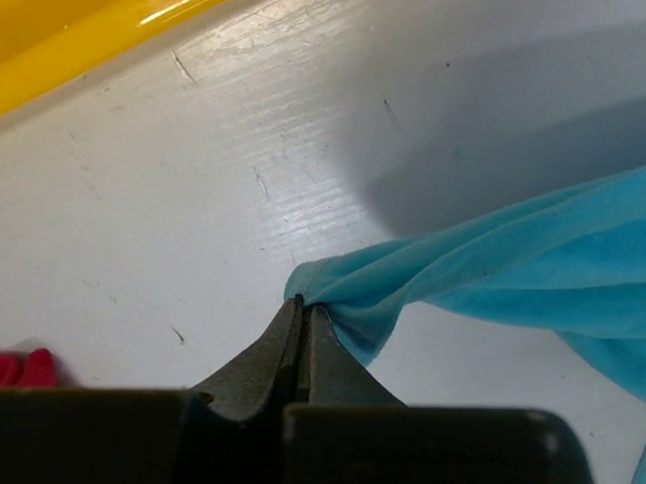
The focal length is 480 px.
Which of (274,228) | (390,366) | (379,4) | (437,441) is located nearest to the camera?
(437,441)

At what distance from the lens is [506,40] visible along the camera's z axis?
0.588 feet

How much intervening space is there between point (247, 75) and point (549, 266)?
0.14m

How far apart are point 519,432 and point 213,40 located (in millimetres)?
191

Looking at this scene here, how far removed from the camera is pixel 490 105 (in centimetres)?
19.1

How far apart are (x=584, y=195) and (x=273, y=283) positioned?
14.5cm

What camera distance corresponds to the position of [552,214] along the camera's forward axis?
0.531ft

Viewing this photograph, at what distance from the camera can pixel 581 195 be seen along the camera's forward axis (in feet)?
0.54

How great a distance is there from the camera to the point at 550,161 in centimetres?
19.9

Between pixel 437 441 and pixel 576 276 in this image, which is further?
pixel 576 276

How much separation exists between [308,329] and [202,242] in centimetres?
13.3

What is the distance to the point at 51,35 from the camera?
7.49 inches

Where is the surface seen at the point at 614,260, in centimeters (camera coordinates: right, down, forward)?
(11.3, 0.7, 18.5)

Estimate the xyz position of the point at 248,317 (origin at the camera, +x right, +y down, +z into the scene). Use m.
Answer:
(-0.039, 0.040, 0.255)

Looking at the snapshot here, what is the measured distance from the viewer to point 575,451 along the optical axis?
0.03 m

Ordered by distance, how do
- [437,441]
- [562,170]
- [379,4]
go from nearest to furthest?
[437,441] → [379,4] → [562,170]

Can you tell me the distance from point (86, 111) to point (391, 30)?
13.2 cm

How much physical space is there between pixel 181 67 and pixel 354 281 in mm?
117

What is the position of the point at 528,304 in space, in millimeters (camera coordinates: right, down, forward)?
(89, 27, 208)

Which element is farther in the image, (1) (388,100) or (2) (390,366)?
(2) (390,366)

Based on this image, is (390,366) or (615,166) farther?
(390,366)

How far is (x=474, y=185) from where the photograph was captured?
0.681ft

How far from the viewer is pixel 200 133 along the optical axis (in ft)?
0.69
